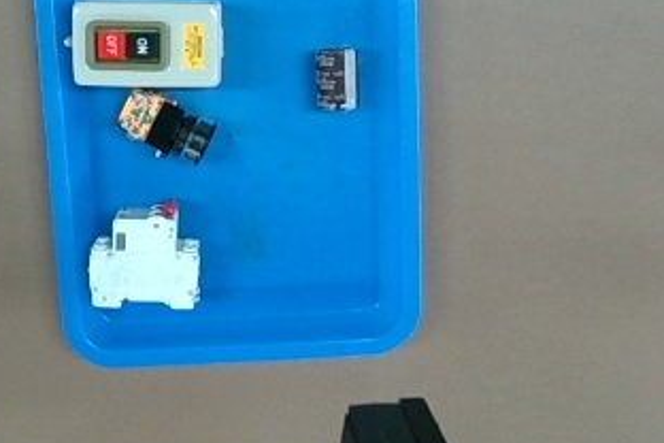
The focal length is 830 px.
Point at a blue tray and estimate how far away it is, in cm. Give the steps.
Pixel: (301, 205)
Opposite edges: (47, 139), (417, 120)
Size in the image = sqrt((417 - 47)^2 + (139 - 120)^2) = 370 px
True size: about 26.2 cm
Distance = focal length * true size / size in the image = 830 * 26.2 / 370 = 58.8 cm
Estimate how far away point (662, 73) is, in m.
0.607
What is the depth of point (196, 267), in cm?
59.9
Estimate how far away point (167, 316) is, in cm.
63.1
